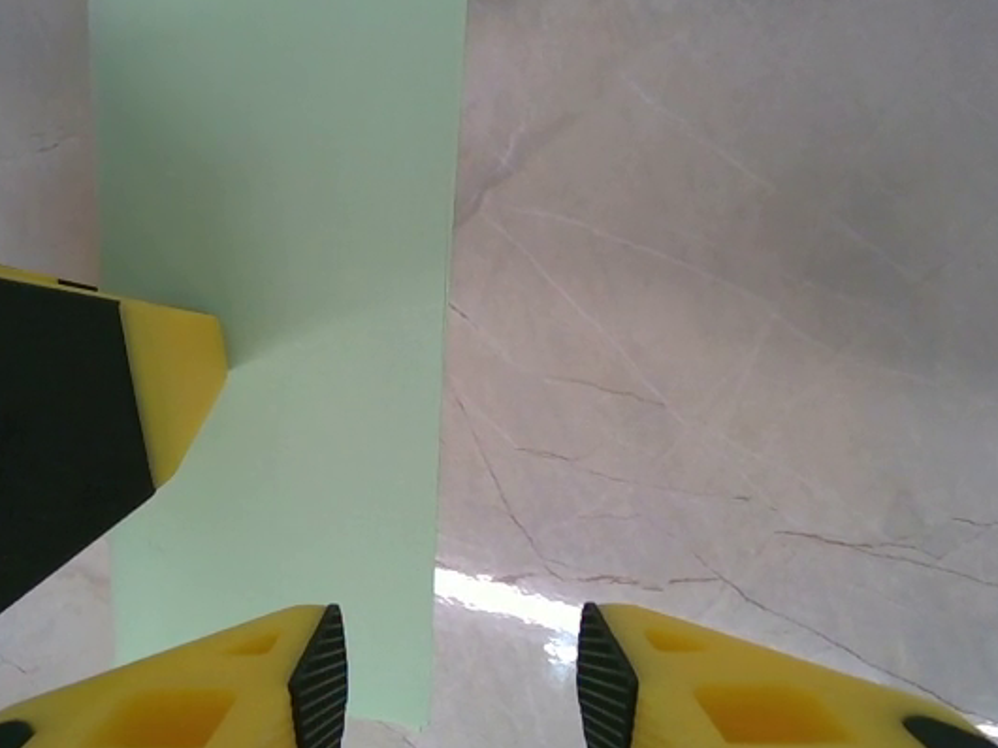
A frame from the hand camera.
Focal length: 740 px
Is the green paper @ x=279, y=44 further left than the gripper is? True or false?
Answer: True
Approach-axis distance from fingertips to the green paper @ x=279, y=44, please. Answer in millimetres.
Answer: 118 mm
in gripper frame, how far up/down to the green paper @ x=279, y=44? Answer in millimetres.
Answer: 63 mm up
